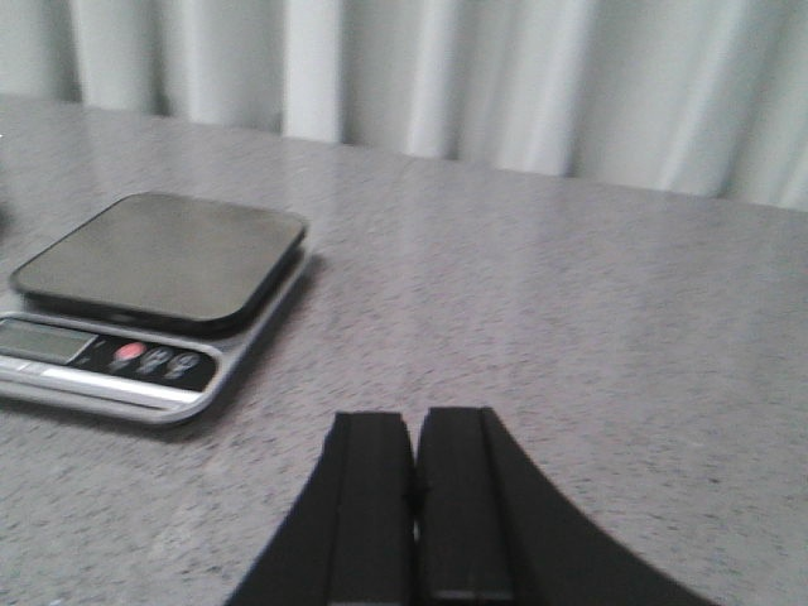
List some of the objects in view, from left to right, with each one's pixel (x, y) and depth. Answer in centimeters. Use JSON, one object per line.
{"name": "silver digital kitchen scale", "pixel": [143, 312], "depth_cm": 33.5}
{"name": "white curtain", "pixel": [708, 97], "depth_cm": 62.0}

